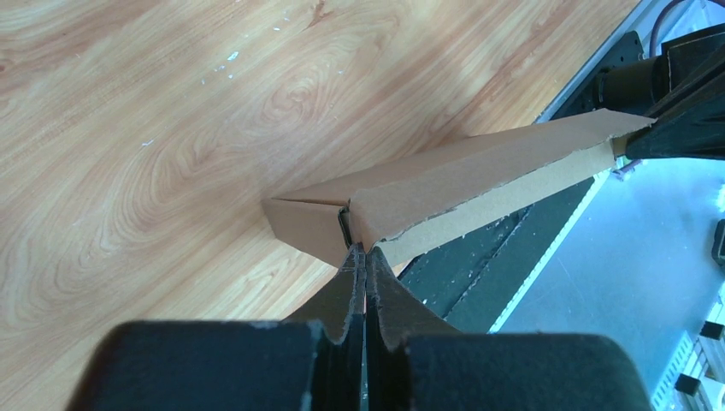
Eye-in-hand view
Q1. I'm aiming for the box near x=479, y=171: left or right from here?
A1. Easy: right.

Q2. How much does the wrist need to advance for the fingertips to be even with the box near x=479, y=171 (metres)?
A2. Around 0.038 metres forward.

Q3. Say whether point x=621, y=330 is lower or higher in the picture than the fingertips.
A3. Point x=621, y=330 is lower in the picture.

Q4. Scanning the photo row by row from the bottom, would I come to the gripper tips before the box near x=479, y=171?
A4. Yes.

